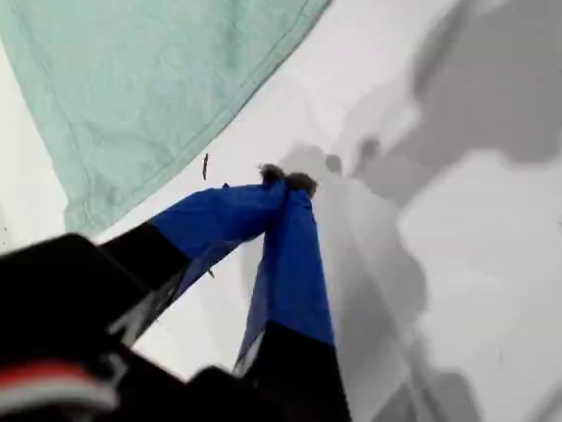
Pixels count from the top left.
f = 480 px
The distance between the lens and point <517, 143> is 16 centimeters.
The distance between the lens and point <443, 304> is 18 centimeters.
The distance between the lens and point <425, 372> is 18 centimeters.
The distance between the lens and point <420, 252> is 18 centimeters.
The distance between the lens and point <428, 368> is 18 centimeters.
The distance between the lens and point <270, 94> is 20 centimeters.
